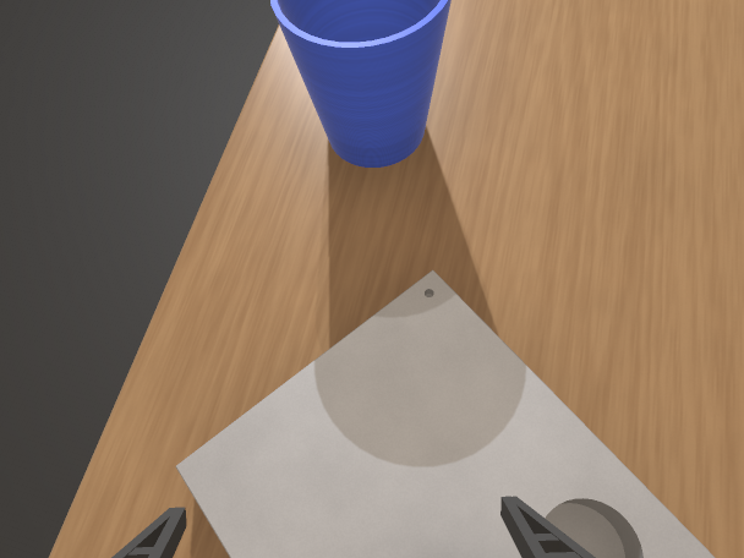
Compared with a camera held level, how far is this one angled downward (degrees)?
63
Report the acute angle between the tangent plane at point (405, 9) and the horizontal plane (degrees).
82
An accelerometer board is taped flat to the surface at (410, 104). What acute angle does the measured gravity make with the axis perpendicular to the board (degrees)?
83
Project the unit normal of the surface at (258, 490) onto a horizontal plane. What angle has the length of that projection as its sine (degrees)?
0
